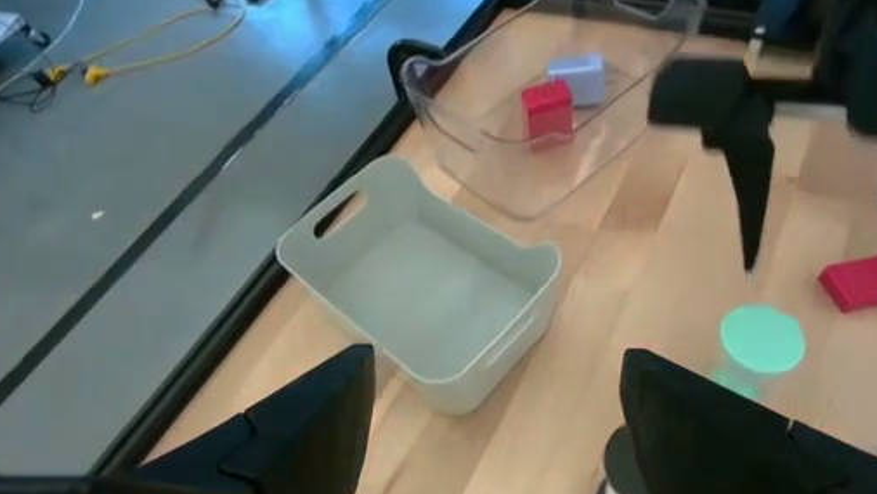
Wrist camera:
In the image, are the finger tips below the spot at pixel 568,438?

No

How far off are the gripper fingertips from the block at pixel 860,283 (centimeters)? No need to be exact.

Approx. 43 cm

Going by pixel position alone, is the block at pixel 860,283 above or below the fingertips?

Above

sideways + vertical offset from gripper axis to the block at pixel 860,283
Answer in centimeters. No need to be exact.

Right by 30 cm, down by 9 cm

